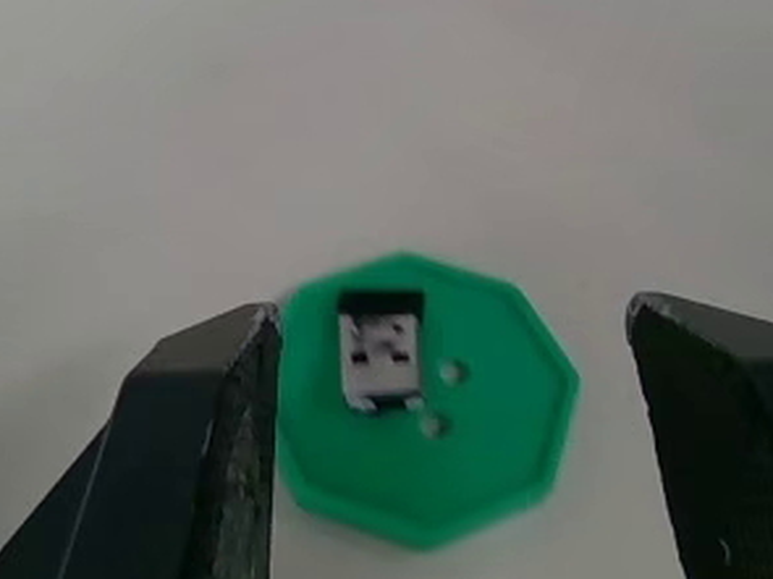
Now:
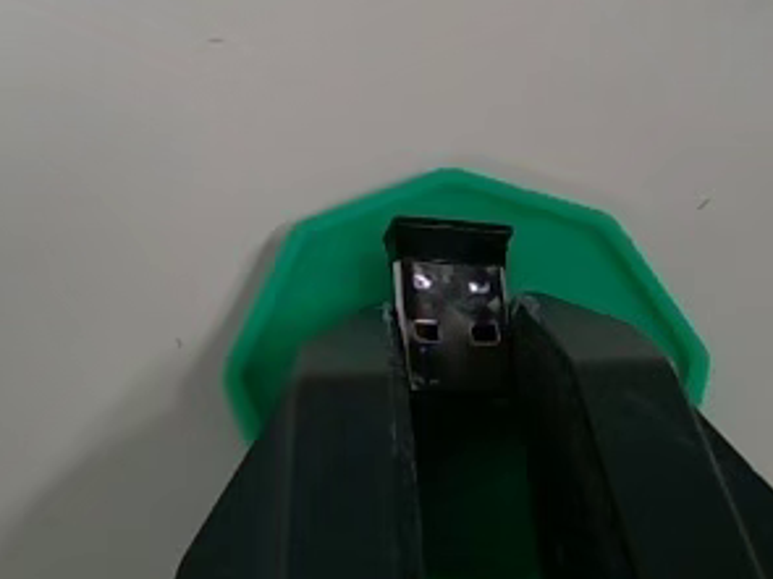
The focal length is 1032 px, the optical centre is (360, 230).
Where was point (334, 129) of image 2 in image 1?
[319, 228]
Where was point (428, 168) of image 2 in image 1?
[384, 252]
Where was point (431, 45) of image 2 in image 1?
[390, 169]
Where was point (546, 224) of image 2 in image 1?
[464, 290]
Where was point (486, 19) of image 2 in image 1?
[431, 151]
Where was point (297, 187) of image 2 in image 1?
[293, 268]
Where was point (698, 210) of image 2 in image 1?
[582, 287]
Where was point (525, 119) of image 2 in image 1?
[459, 222]
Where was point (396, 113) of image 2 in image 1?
[365, 217]
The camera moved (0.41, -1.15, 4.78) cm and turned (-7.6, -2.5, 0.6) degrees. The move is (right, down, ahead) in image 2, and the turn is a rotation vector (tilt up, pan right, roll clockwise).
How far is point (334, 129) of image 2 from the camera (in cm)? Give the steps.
Match in image 1: (319, 228)
Lens distortion: small
Without the rotation = (319, 228) rotated by (7.6, 2.5, -0.6) degrees = (363, 91)
Shift in y = 91 - 129 = -38 px
Pixels from centre = 91 - 230 = -139 px
Depth = (focal length × move down - pixels from centre × move ahead) / shift = (1032 × (-1.15) - (-139) × 4.78) / (-38) = (-1186.8 - (-664.42)) / (-38) = -522.38 / (-38) = 13.7 cm
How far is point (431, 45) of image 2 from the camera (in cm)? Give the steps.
Match in image 1: (390, 169)
Lens distortion: small
Without the rotation = (390, 169) rotated by (7.6, 2.5, -0.6) degrees = (435, 29)
Shift in y = 29 - 45 = -16 px
Pixels from centre = 29 - 230 = -201 px
Depth = (focal length × move down - pixels from centre × move ahead) / shift = (1032 × (-1.15) - (-201) × 4.78) / (-16) = (-1186.8 - (-960.78)) / (-16) = -226.02 / (-16) = 14.1 cm
